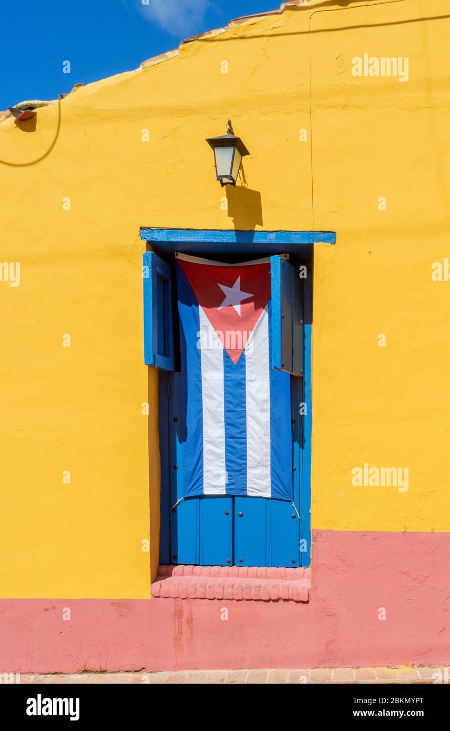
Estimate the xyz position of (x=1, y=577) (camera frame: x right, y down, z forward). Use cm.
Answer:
(-191, 181, 550)

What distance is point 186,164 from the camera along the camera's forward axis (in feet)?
18.0

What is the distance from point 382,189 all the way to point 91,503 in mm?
3599

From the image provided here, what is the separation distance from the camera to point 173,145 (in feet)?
18.1

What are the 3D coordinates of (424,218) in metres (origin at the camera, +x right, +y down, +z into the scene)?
(1.65, -1.22, 5.33)

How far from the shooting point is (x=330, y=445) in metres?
5.36

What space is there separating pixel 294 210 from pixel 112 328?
6.01 feet

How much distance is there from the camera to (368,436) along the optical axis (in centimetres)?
533

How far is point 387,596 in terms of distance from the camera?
5273 millimetres

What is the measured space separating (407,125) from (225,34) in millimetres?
1726

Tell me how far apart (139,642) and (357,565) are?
1930 millimetres

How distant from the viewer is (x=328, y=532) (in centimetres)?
533

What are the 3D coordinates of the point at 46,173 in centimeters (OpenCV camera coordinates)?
(-155, -166, 557)

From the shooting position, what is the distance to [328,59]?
542cm

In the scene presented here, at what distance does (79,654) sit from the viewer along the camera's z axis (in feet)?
17.7

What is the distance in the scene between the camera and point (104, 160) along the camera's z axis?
218 inches

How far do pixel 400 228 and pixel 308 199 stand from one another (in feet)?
2.62

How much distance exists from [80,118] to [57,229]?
978 millimetres
